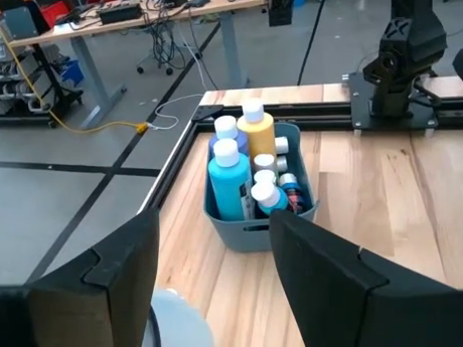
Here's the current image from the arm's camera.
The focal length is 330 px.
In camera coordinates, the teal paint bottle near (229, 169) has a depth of 0.378 m.
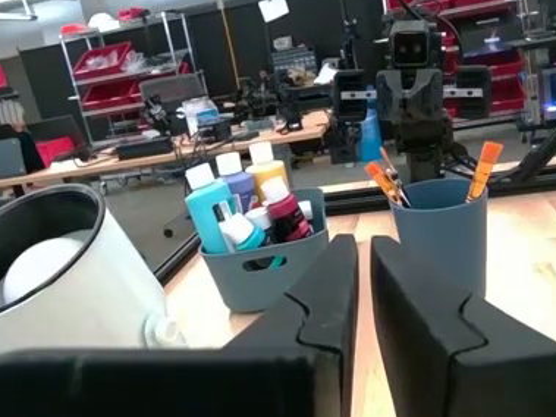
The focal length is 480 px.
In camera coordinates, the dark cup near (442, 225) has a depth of 0.388 m.
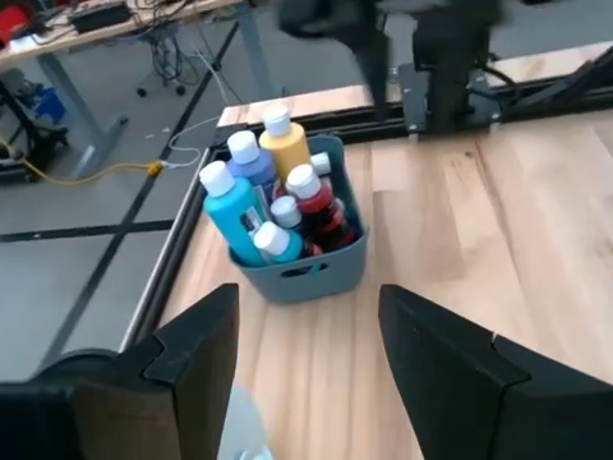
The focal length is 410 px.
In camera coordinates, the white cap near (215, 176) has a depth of 0.377 m.
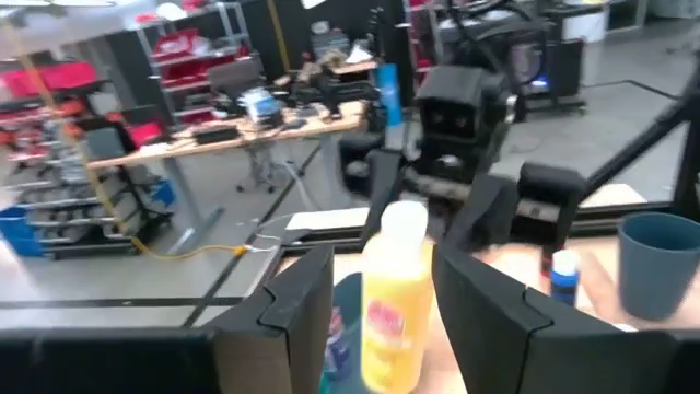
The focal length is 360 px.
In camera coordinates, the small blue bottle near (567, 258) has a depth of 0.452 m.
